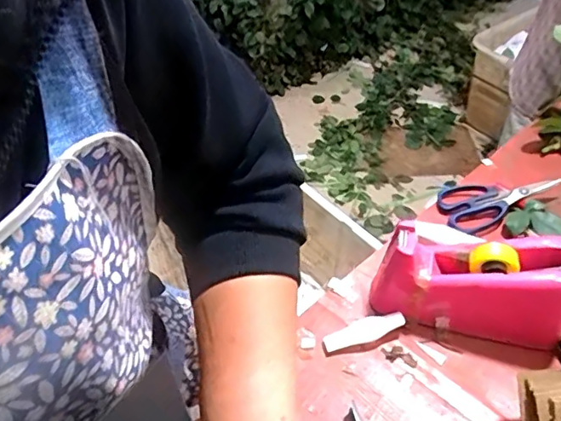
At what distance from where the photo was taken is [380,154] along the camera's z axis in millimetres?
1949

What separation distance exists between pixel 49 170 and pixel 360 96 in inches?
85.43

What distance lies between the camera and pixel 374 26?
7.979ft

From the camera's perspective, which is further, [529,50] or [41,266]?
[529,50]

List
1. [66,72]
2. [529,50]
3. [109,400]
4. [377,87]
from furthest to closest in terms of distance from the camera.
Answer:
1. [377,87]
2. [529,50]
3. [109,400]
4. [66,72]

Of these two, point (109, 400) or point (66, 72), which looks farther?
point (109, 400)

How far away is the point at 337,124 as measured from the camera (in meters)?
2.08

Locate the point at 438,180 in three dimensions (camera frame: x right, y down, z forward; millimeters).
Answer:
(523, -100, 1756)

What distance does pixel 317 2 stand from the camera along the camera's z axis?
83.69 inches

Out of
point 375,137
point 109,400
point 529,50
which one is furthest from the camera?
point 375,137

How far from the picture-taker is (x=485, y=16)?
224.3 cm

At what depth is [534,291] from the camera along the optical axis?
0.52 metres

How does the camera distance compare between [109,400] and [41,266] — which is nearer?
[41,266]

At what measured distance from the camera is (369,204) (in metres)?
1.84

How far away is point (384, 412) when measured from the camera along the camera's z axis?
20.73 inches

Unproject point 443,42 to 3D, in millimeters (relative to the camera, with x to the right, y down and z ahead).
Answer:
(715, -739, 2335)

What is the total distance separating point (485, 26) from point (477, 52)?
153mm

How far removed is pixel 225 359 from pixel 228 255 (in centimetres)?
7.1

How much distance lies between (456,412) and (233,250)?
315mm

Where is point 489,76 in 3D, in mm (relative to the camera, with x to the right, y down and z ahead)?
(807, -518, 2054)

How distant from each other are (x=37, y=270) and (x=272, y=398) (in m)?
0.17

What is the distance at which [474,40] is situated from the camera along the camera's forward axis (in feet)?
7.19

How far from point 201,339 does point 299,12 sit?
1.96 metres
